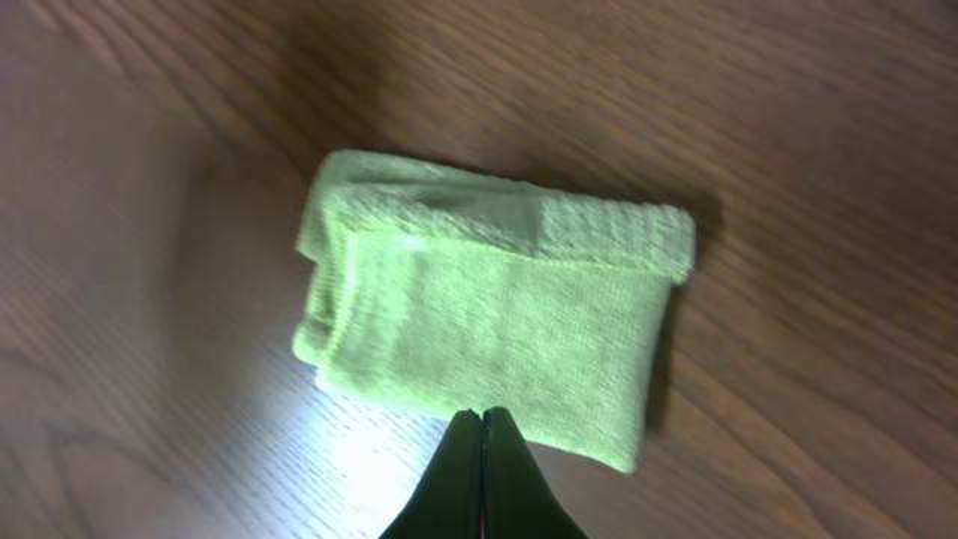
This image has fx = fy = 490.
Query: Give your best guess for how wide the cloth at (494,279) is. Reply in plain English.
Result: Just about 108 mm.
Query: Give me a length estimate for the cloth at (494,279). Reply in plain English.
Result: I'd say 171 mm.
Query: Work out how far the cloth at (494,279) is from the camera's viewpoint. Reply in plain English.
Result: Roughly 203 mm.
